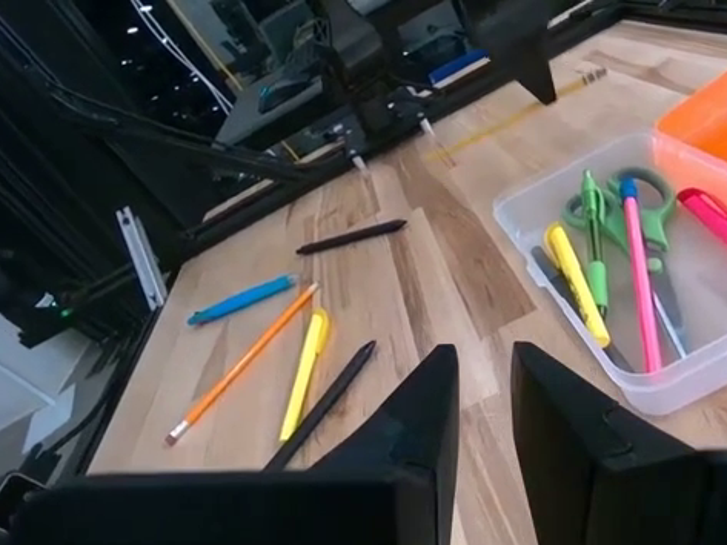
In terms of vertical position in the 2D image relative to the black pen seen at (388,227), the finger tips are further down.
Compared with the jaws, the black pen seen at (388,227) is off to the left.
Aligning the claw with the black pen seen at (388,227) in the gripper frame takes 5.7 cm left and 7.6 cm down.
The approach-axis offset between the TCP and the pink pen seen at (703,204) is 21.4 cm.
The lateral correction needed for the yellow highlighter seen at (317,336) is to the left.
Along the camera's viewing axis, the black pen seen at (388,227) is 51.0 cm out.
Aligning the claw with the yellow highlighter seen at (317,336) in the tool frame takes 10.7 cm left and 13.6 cm down.
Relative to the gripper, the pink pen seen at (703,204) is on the right.
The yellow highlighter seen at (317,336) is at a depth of 41.3 cm.
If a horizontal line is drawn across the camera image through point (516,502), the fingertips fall above it.
